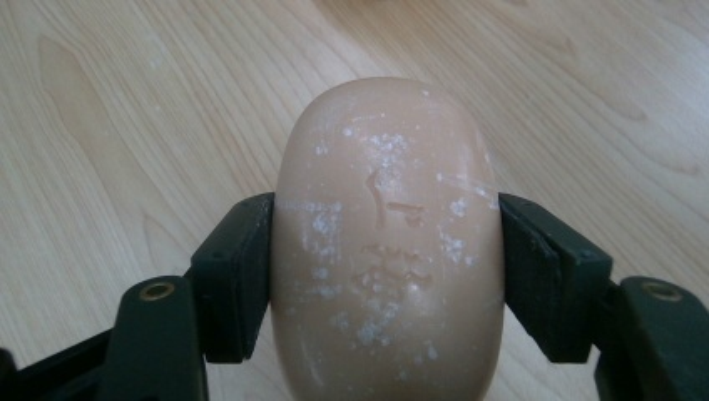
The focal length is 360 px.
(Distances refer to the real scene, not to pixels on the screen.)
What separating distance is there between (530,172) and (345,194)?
0.432 feet

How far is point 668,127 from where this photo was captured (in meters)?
0.17

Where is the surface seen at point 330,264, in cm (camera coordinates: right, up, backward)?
(-0.4, -1.2, -6.9)

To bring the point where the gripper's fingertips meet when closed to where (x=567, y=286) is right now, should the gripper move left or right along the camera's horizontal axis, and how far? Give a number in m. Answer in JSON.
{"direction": "right", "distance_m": 0.029}

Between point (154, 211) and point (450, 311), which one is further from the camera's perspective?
point (154, 211)

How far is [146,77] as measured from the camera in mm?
194

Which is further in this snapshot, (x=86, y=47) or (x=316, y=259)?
(x=86, y=47)

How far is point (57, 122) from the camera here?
192 millimetres

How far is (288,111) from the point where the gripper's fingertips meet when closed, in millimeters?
99

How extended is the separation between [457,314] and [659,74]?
0.626 feet

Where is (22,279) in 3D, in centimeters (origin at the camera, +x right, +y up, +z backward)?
(-16.0, -3.9, -17.5)

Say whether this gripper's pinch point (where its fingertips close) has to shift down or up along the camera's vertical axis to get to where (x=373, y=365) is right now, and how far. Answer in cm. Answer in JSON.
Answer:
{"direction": "down", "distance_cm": 2.4}

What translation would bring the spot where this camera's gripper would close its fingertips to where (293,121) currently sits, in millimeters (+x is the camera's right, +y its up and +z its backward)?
(-39, 47, -72)

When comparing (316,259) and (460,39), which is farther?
(460,39)

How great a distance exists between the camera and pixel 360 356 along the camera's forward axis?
0.218 ft

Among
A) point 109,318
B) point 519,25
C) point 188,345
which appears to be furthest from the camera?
point 519,25

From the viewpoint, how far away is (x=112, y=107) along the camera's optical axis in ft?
0.63

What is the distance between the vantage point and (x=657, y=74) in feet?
0.58

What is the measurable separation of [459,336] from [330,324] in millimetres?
24

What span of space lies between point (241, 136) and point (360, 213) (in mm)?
132

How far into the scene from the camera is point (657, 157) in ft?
0.56

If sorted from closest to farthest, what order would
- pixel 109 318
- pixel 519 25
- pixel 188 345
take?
pixel 188 345 → pixel 109 318 → pixel 519 25

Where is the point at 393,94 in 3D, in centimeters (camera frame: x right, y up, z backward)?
(0.9, 2.3, -8.0)

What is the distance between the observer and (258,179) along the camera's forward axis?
0.18m

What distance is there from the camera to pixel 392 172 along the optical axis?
0.07 metres

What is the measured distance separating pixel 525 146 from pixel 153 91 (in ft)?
0.63

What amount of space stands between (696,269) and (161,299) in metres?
0.21
